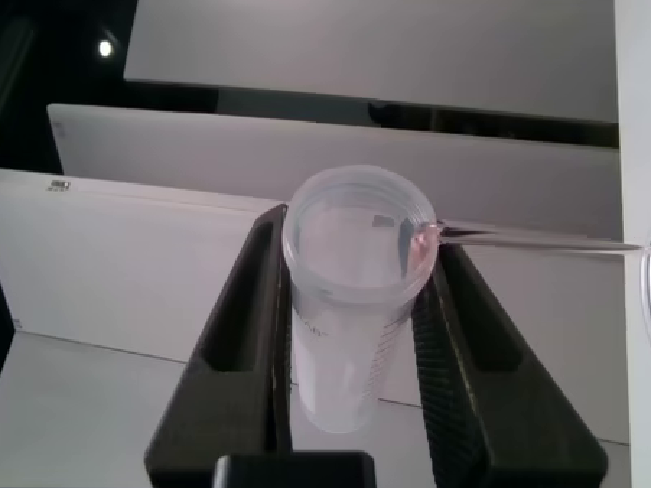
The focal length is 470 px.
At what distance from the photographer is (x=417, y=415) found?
99.5 centimetres

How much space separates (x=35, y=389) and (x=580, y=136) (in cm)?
166.4

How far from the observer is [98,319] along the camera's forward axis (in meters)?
1.092

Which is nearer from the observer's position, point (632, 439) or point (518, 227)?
point (632, 439)

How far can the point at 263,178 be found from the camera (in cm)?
111.2

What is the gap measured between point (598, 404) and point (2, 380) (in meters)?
1.365

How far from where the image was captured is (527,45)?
1407 millimetres

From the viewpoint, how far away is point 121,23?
2016 mm

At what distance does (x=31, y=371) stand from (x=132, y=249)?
1.577ft

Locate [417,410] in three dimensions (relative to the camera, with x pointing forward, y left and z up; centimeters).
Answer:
(99.7, -19.4, -35.3)

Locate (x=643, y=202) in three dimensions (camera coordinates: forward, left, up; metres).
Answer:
(0.325, -0.215, 0.028)

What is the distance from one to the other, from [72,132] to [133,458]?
0.809m

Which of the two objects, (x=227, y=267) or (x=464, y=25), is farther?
(x=464, y=25)

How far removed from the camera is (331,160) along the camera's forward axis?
1.068 metres

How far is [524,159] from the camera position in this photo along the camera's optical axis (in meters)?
1.003

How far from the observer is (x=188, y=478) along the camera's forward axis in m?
0.062

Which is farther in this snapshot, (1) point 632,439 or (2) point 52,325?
(2) point 52,325
